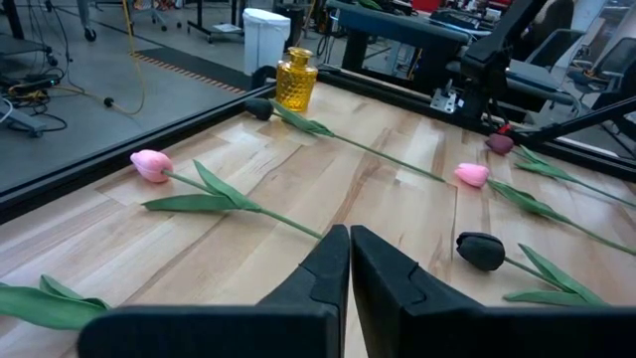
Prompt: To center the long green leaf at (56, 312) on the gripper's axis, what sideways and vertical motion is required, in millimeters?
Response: left by 179 mm, down by 92 mm

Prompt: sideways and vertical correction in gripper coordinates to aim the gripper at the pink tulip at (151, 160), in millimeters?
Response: left by 186 mm, down by 37 mm

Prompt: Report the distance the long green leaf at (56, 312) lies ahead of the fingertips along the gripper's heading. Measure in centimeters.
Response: 7 cm

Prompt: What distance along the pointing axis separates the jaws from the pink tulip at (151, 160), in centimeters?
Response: 22 cm

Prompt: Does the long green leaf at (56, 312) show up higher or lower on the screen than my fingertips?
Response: lower

